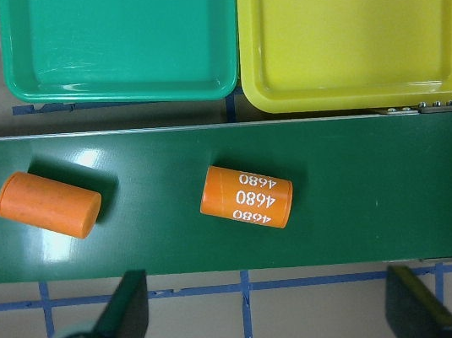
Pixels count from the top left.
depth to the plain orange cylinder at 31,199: 37.4 centimeters.
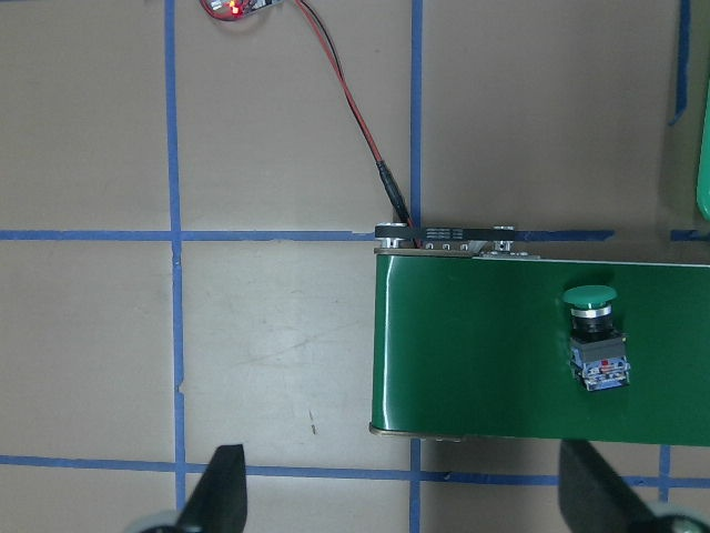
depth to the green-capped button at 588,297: 41.2 centimeters.
